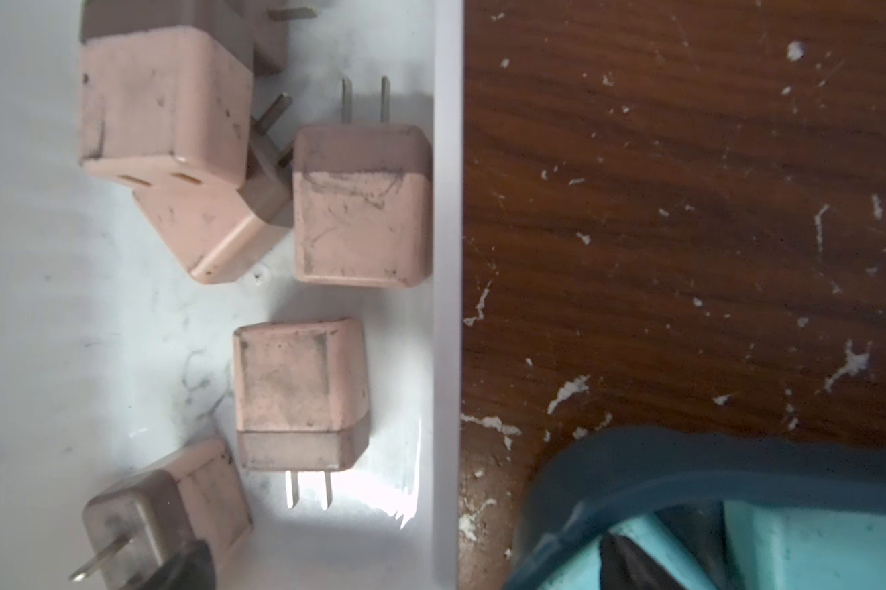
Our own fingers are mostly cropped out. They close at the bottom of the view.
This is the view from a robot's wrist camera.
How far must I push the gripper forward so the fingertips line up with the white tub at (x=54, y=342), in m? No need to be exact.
0.08
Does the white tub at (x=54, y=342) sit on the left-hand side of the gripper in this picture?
Yes
